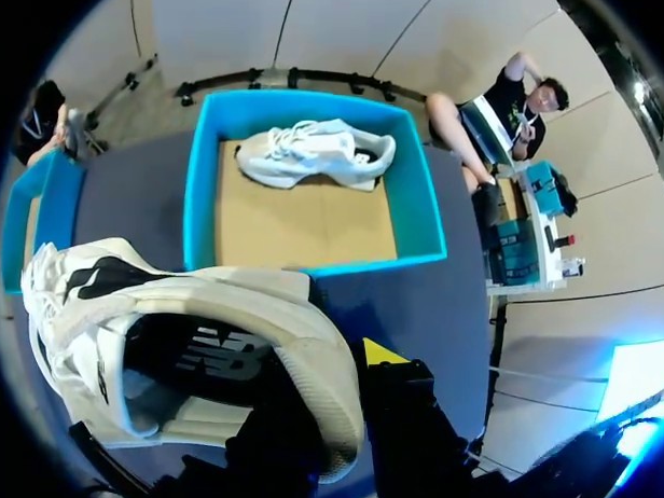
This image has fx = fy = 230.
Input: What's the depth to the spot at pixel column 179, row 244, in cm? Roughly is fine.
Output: 35
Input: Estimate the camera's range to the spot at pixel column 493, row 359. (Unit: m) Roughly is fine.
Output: 1.44
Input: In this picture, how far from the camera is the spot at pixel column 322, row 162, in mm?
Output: 351
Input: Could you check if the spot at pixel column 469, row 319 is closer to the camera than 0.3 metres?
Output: no
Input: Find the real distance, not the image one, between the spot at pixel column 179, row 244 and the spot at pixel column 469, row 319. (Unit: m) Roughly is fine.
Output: 0.69
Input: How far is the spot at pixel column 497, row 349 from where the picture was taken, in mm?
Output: 1441
